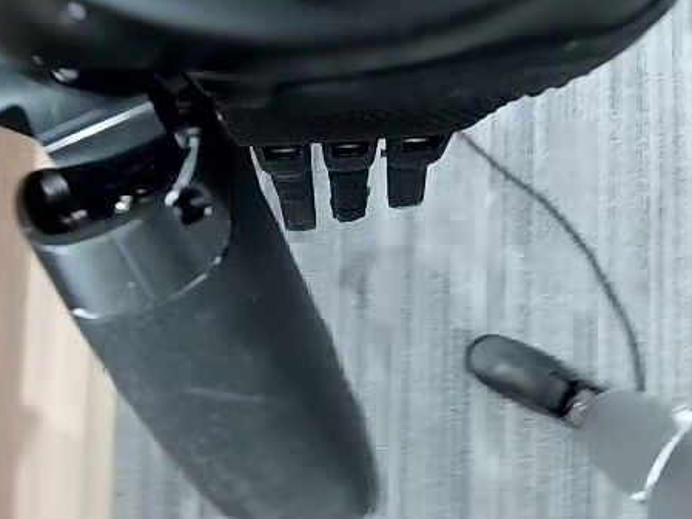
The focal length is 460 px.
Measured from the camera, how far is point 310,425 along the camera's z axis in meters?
0.09

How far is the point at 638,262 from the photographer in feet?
1.85

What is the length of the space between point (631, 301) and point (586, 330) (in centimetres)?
5.6

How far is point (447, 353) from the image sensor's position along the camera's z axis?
0.60m

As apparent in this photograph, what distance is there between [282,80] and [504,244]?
0.57 meters

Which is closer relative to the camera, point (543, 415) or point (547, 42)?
point (547, 42)

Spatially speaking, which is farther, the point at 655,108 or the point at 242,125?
the point at 655,108

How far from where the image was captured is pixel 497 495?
57.3 cm

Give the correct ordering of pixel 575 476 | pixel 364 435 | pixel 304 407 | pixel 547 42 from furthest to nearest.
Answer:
pixel 575 476 → pixel 364 435 → pixel 304 407 → pixel 547 42

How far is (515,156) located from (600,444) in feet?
1.09

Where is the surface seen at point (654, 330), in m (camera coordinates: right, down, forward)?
(0.336, 0.078, 0.555)

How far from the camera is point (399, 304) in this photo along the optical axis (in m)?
0.61

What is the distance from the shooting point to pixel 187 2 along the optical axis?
1.84 inches

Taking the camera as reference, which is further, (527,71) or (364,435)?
(364,435)

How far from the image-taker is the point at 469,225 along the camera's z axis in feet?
1.97

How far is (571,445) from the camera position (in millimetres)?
561

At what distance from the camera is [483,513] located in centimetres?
57.5

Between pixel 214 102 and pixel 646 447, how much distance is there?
0.37 metres

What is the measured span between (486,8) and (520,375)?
0.56 m

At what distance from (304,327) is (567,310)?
557 millimetres

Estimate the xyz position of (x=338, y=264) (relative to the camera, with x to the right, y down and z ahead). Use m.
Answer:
(-0.013, 0.006, 0.630)

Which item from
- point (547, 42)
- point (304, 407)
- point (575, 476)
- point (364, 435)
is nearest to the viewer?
point (547, 42)

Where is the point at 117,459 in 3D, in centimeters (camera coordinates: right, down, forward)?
(-33.1, 29.0, 64.9)
